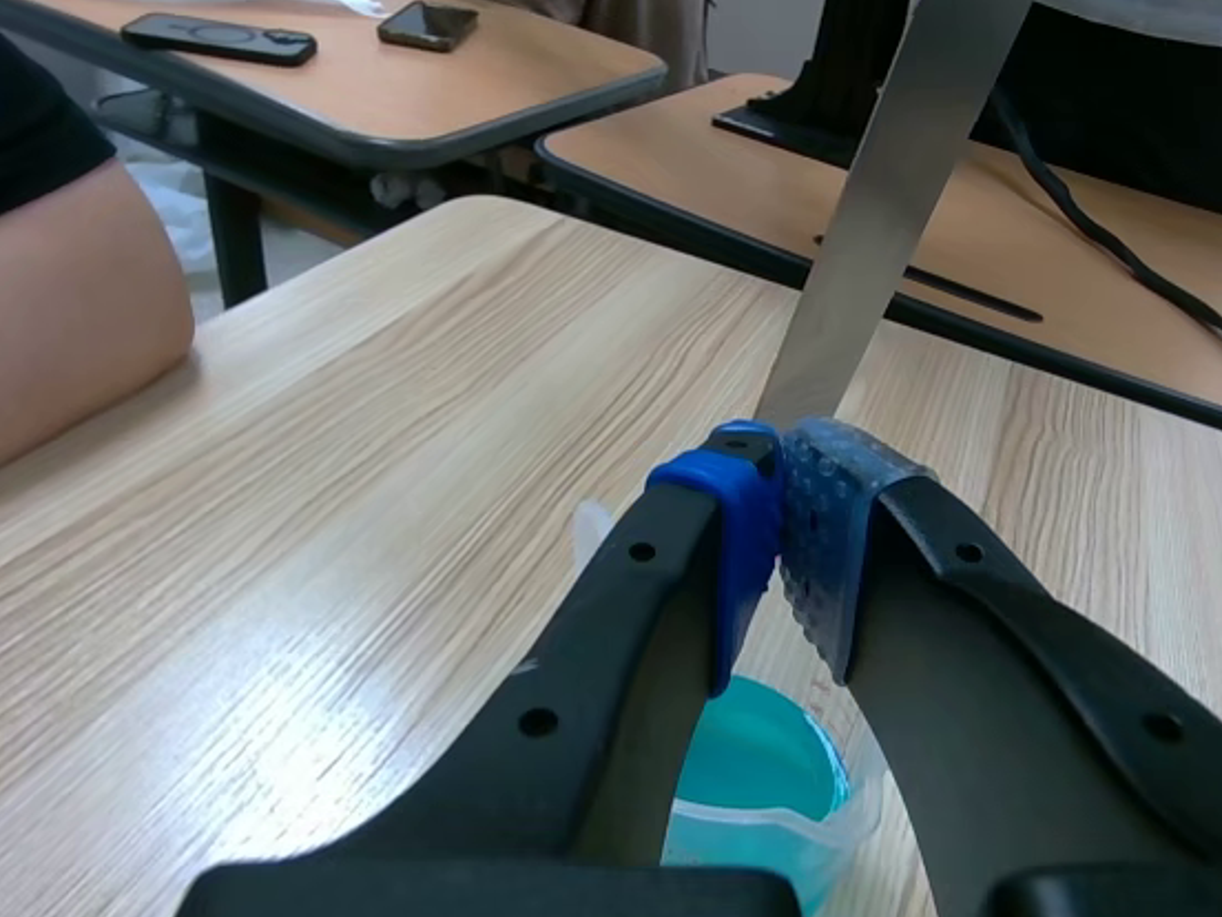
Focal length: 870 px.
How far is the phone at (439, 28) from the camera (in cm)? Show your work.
Real span ≈ 9.0 cm
Edges: (385, 19), (470, 33)
Span in pixels = √((470 − 385)² + (33 − 19)²) = 86 px
Distance = focal length × real span ÷ span in pixels = 870 × 9.0 ÷ 86 = 91.0 cm
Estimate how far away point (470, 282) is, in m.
0.540
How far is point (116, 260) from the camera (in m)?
0.374
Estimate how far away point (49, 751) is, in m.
0.263
